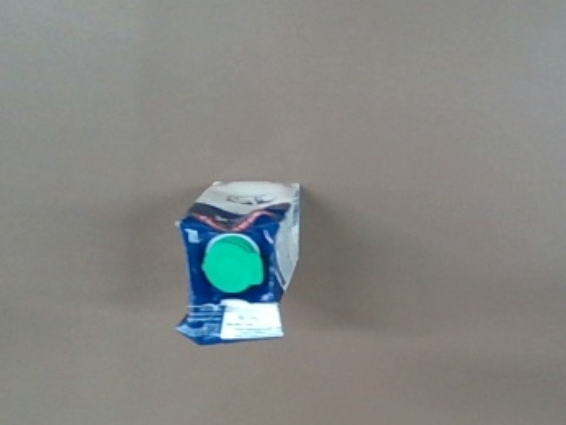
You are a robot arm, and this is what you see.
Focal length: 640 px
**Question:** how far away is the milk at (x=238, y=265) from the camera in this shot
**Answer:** about 34.2 cm

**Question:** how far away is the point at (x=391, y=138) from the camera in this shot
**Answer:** about 54.1 cm

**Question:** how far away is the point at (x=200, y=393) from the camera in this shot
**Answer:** about 59.1 cm

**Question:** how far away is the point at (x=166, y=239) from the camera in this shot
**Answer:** about 56.8 cm

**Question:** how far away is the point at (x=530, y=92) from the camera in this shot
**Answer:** about 52.7 cm

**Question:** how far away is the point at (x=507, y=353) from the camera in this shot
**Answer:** about 56.7 cm

